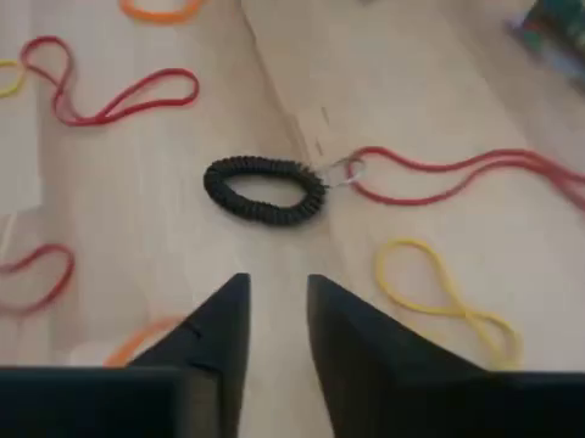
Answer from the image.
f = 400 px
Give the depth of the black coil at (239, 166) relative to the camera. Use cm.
20.1 cm from the camera.

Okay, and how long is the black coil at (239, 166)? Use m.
It's 0.061 m long.

